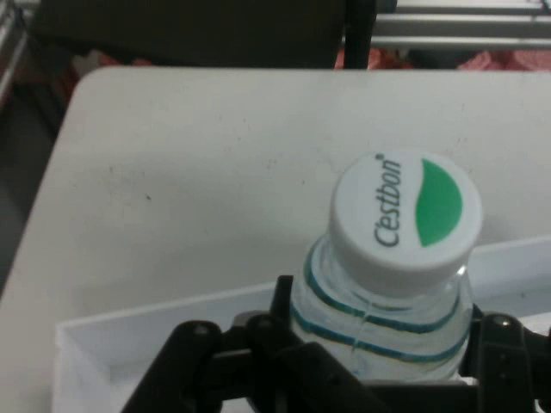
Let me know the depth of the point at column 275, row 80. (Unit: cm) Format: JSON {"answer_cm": 48.7}
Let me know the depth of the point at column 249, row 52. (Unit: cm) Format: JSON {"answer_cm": 50.5}
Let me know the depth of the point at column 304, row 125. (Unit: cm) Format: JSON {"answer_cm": 45.6}
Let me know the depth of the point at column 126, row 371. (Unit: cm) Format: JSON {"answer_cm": 34.1}
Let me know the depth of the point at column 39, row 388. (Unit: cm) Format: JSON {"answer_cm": 35.0}
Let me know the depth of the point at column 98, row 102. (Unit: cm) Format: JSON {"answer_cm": 48.7}
